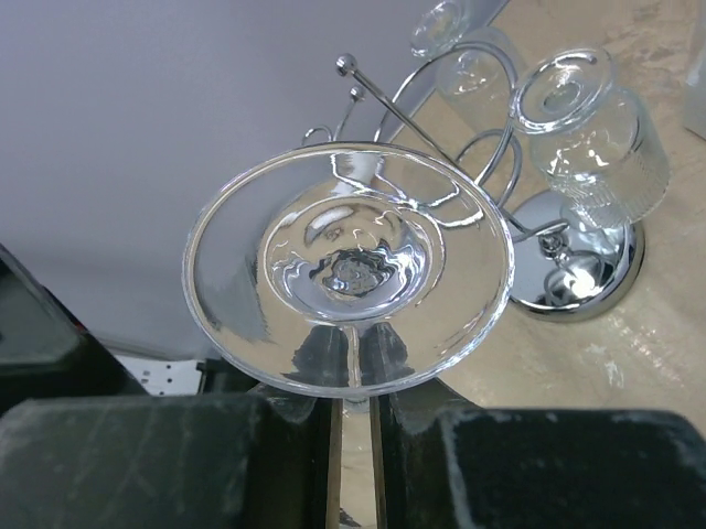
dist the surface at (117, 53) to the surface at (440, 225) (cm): 63.6
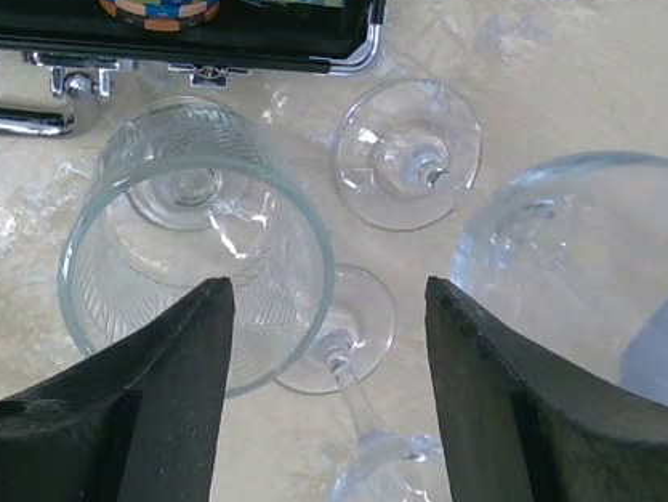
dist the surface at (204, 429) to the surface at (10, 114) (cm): 16.4
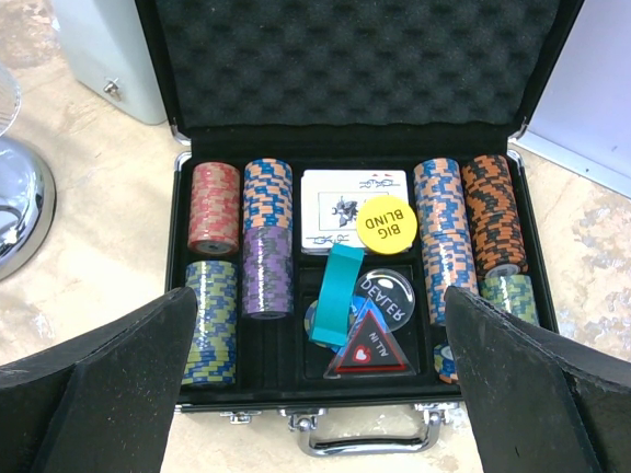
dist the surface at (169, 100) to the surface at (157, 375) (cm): 27.5
